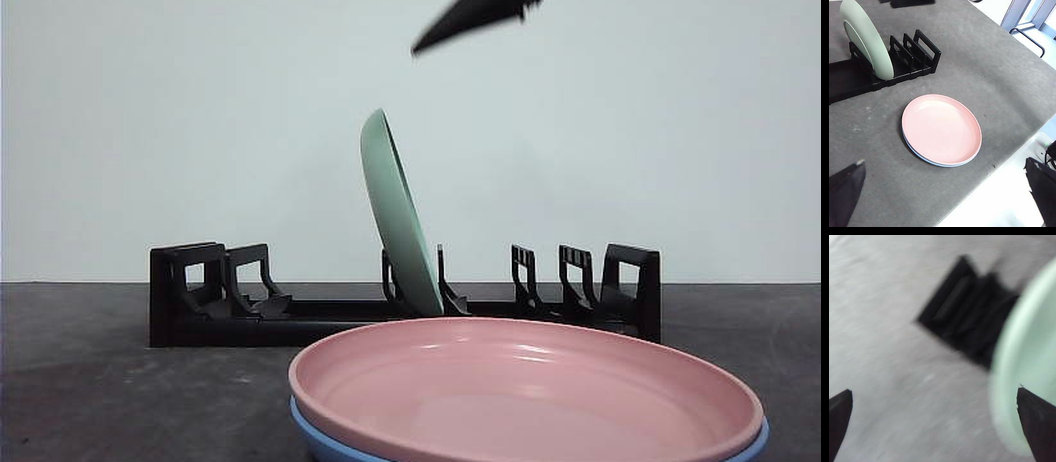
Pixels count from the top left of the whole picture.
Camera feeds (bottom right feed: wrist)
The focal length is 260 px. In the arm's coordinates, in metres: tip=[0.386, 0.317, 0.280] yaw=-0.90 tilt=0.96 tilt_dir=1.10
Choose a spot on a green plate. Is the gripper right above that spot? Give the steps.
Green plate: at (1055, 347)
Where the gripper would land: (996, 423)
Gap right in the image: about 0.049 m
Gap up in the image: about 0.065 m
Image right, in the arm's axes = (cos(yaw), sin(yaw)) = (cos(-0.90), sin(-0.90)) = (0.622, -0.783)
Image up, in the arm's axes = (-sin(yaw), cos(yaw)) = (0.783, 0.622)
Move = gap right * image right + gap up * image up = 0.049 * (0.622, -0.783) + 0.065 * (0.783, 0.622) = (0.081, 0.002) m
New position = tip + move = (0.386, 0.317) + (0.081, 0.002) = (0.467, 0.319) m
Length of the move = sqrt(0.081^2 + 0.002^2) = 0.081 m
Lined up (within 0.02 m)? 0.081 >= 0.02, so no
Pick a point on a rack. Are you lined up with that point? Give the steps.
Rack: at (964, 313)
Where the gripper would land: (996, 423)
Gap right in the image: about -0.058 m
Gap up in the image: about 0.162 m
Image right, in the arm's axes = (cos(yaw), sin(yaw)) = (cos(-0.90), sin(-0.90)) = (0.622, -0.783)
Image up, in the arm's axes = (-sin(yaw), cos(yaw)) = (0.783, 0.622)
Move = gap right * image right + gap up * image up = -0.058 * (0.622, -0.783) + 0.162 * (0.783, 0.622) = (0.091, 0.146) m
New position = tip + move = (0.386, 0.317) + (0.091, 0.146) = (0.477, 0.463) m
Length of the move = sqrt(0.091^2 + 0.146^2) = 0.172 m
Lined up (within 0.02 m)? 0.172 >= 0.02, so no
